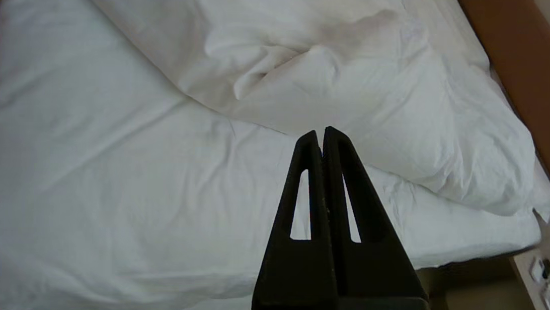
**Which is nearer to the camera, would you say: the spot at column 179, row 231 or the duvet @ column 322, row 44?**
the spot at column 179, row 231

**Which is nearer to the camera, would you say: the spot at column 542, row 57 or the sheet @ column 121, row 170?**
the sheet @ column 121, row 170

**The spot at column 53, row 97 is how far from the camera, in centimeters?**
about 37.7 cm

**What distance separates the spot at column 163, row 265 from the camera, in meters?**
about 0.398 m

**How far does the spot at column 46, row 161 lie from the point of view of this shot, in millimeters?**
about 348 mm

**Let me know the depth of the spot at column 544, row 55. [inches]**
about 56.2 in

